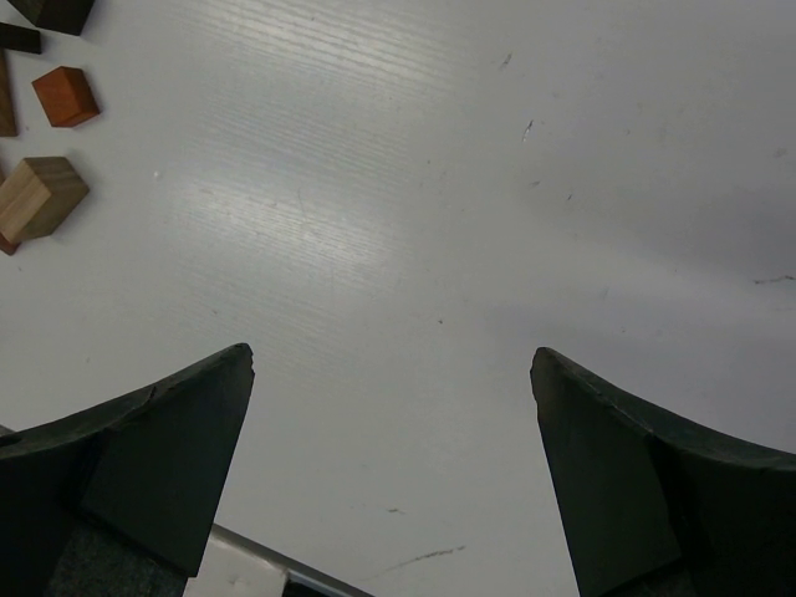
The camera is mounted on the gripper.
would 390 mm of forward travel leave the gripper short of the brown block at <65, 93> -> nope
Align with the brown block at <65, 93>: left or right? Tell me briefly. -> left
